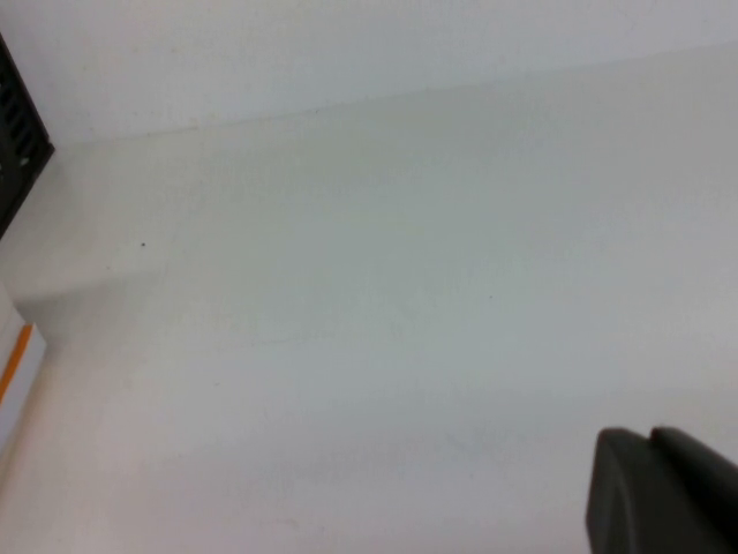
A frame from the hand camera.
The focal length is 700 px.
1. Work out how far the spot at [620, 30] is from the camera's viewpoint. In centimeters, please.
57.8 centimeters
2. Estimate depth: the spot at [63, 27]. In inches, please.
21.4 inches
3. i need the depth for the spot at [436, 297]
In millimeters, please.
388 millimeters
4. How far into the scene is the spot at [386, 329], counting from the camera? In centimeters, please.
37.2 centimeters
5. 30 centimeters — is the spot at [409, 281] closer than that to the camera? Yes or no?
no
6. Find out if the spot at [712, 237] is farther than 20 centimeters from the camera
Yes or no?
yes
